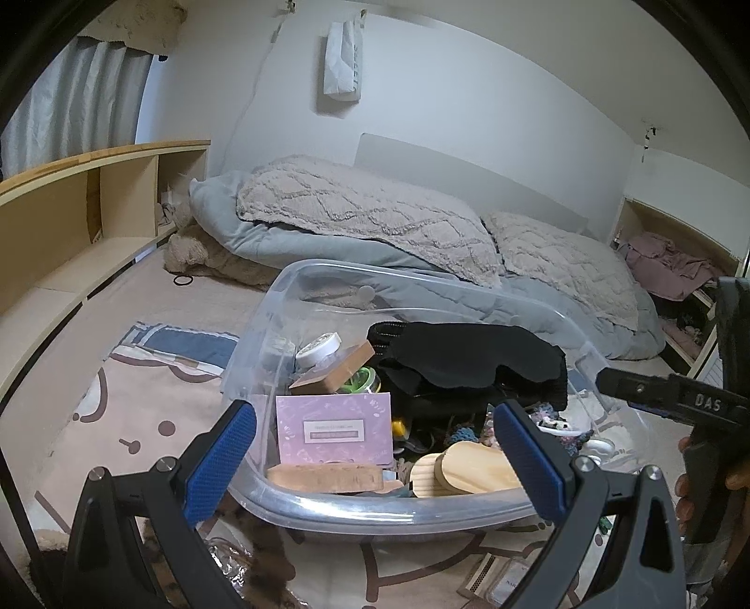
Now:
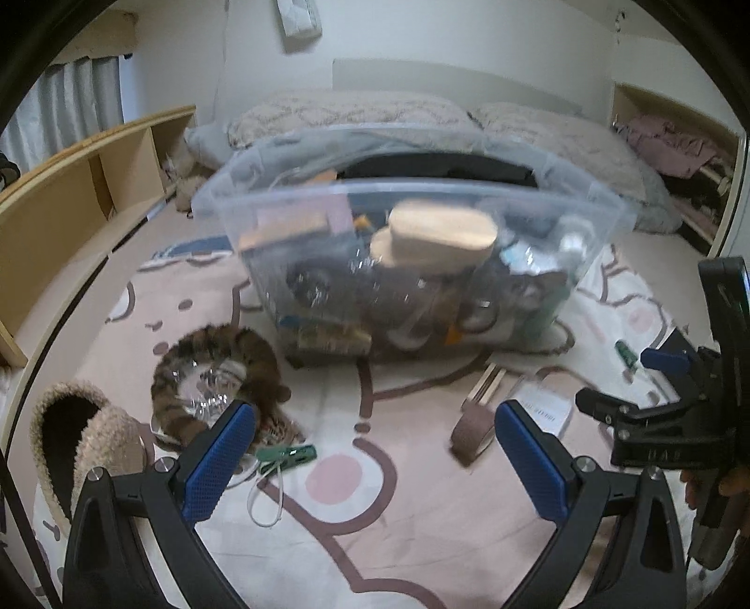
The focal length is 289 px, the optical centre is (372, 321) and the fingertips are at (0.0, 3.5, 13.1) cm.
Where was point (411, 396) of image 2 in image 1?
[415, 582]
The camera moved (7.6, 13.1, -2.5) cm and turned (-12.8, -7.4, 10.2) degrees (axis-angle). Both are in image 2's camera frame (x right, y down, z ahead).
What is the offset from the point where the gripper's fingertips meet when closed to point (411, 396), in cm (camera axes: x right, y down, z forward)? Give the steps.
Same point in image 1: (415, 582)
Lens distortion: too large to triangulate
Depth by eye ≈ 27.0 cm
Right of the camera ≈ 3.8 cm
Down from the camera ≈ 7.3 cm
Offset = (right, down, depth) − fingertips = (3.8, 7.3, 27.0) − (0.0, 3.5, 13.1) = (3.8, 3.8, 13.9) cm
Between the fingers? no
